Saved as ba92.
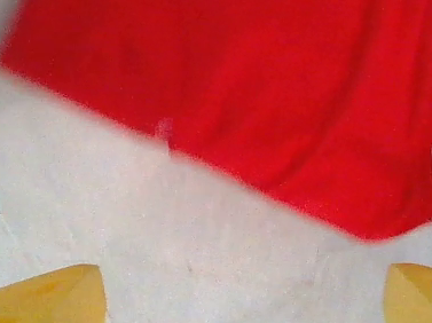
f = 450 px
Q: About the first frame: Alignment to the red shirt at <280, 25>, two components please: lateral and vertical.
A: 17 millimeters right, then 24 millimeters up
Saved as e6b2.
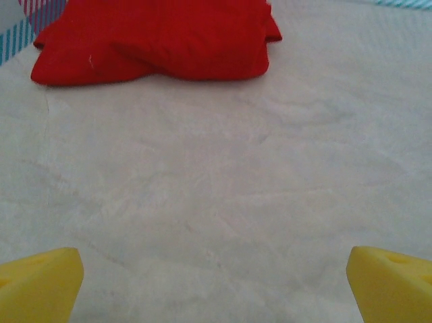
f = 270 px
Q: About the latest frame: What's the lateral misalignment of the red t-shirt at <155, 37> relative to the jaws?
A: 49 millimeters left
